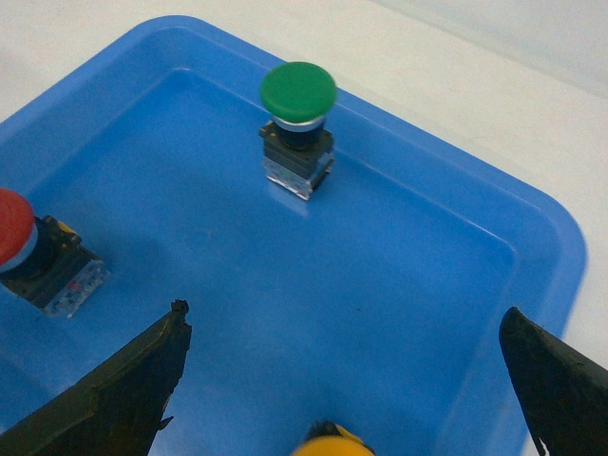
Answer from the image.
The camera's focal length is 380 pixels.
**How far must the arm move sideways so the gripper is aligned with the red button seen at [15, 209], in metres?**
left by 0.131 metres

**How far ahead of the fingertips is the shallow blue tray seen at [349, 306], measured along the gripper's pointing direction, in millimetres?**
89 millimetres

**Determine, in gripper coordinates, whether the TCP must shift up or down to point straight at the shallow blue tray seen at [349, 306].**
down

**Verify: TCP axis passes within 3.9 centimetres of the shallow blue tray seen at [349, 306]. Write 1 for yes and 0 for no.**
0

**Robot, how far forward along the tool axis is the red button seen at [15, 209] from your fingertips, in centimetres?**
6.1 centimetres

